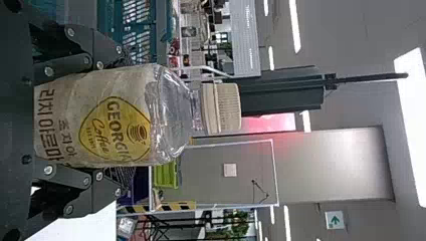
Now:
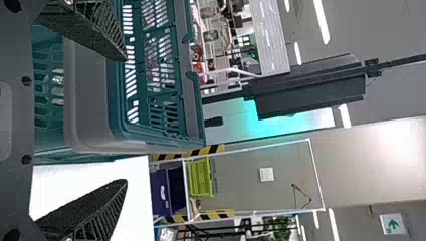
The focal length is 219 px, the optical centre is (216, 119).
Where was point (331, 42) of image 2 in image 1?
[301, 51]
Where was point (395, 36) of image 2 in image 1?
[354, 54]
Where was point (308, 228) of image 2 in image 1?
[265, 222]
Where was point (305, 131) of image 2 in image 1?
[271, 132]
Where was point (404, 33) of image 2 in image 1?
[361, 53]
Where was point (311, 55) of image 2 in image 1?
[283, 61]
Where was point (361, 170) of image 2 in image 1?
[313, 171]
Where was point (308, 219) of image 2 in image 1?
[265, 214]
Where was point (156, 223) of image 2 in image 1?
[117, 212]
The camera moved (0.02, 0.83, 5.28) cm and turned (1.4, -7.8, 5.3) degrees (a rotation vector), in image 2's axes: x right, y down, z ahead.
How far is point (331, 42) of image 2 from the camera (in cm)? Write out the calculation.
In image 1: (301, 51)
Lens distortion: small
Without the rotation = (301, 51) rotated by (-1.4, 7.8, -5.3) degrees = (330, 43)
Disparity in x = 330 - 331 = -1 px, too small to triangulate
Depth ≈ 383.5 cm
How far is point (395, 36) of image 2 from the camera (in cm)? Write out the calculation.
In image 1: (354, 54)
Lens distortion: small
Without the rotation = (354, 54) rotated by (-1.4, 7.8, -5.3) degrees = (391, 38)
Disparity in x = 391 - 395 = -4 px, too small to triangulate
Depth ≈ 236.1 cm
